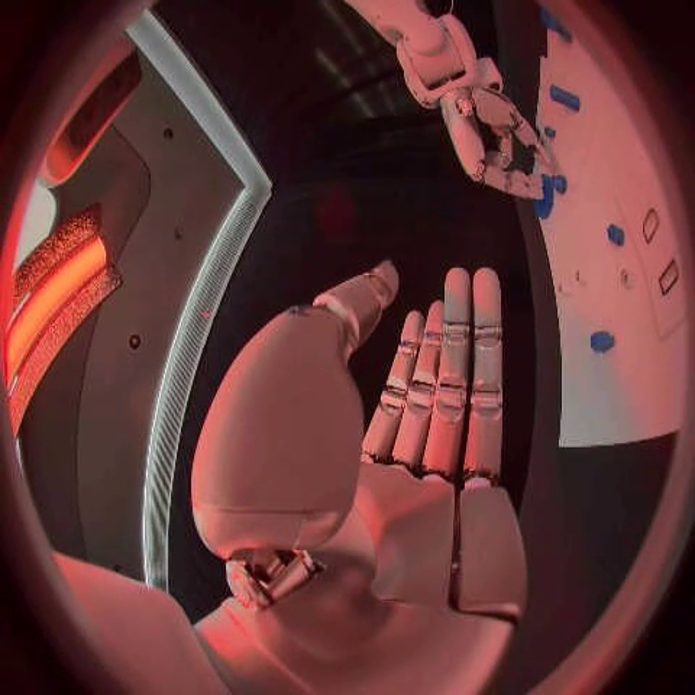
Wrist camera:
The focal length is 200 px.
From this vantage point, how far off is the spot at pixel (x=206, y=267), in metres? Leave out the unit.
1.089

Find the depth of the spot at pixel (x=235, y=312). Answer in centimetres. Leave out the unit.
106.7

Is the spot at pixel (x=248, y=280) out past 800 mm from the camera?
yes

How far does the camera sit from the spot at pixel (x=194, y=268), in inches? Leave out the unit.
39.5

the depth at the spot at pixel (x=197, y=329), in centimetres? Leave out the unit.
106.7

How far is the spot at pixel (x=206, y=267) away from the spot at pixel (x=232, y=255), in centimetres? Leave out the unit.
20.7

